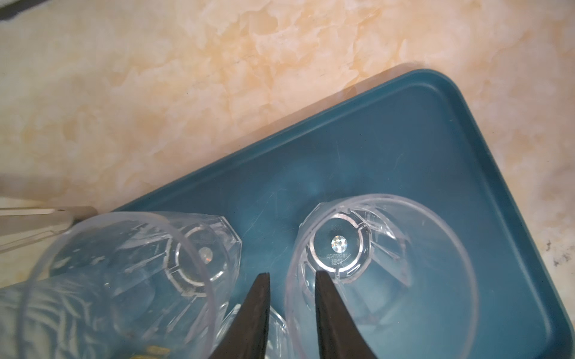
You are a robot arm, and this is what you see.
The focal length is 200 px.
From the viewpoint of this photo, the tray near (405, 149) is 18cm away.
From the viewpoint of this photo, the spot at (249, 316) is 7cm away.
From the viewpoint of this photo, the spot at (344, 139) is 18cm away.
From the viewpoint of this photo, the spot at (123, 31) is 19cm away.
